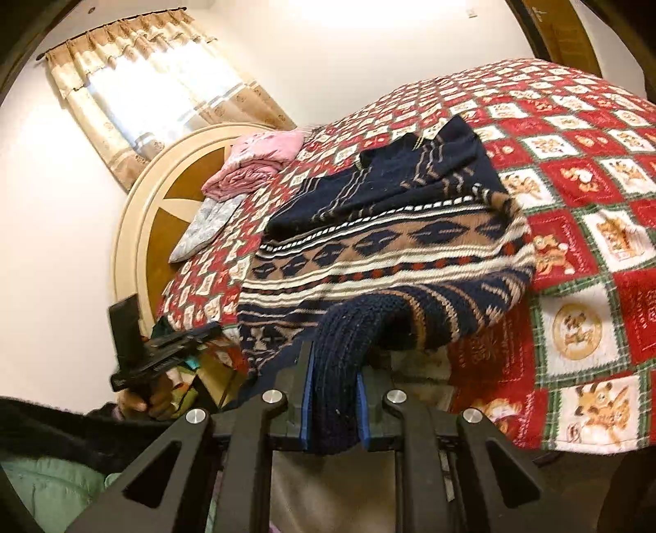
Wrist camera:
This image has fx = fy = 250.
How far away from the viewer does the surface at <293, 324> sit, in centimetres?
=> About 34.2 cm.
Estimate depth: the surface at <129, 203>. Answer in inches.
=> The surface at <129, 203> sits about 35.3 in away.
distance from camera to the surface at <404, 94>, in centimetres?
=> 104.1 cm, roughly.
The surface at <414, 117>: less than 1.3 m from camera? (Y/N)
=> Y
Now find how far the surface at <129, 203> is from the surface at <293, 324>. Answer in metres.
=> About 1.175 m.
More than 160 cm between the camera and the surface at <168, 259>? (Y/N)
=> N
